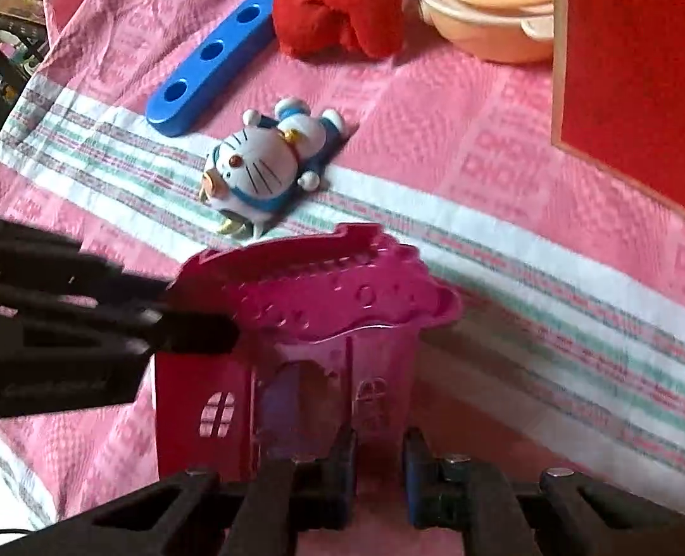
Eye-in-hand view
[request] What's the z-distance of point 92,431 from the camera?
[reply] 244 millimeters
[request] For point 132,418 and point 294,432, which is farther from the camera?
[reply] Point 132,418
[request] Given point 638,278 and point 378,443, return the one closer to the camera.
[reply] Point 378,443
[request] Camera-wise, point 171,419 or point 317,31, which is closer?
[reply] Point 171,419
